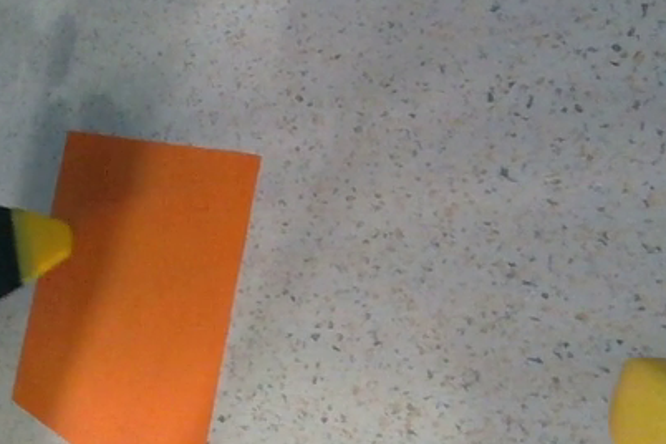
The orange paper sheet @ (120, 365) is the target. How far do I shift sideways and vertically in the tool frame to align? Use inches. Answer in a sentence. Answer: The in-plane displacement from the gripper axis to the orange paper sheet @ (120, 365) amounts to 4 inches to the left and 8 inches down.
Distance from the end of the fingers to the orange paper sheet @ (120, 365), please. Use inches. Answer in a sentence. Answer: The orange paper sheet @ (120, 365) sits 12 inches from the gripper's fingertips.
